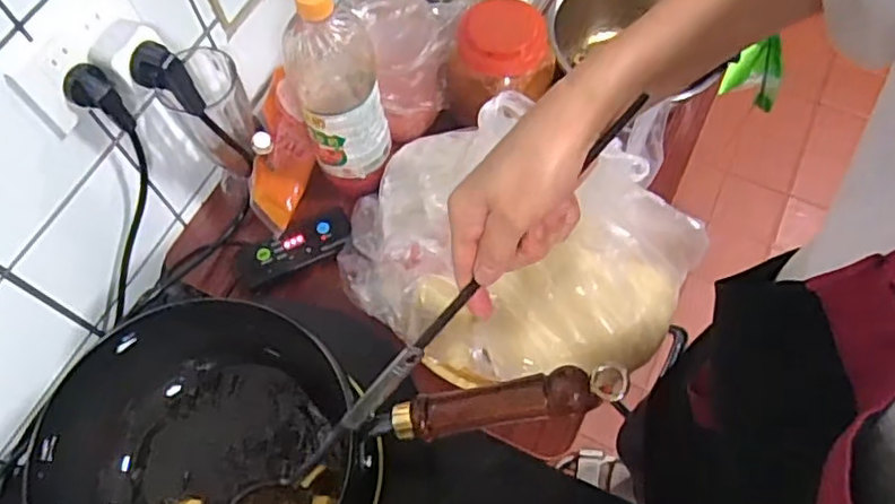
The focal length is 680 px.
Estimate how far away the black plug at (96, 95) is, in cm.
57.4
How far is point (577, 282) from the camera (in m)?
0.607
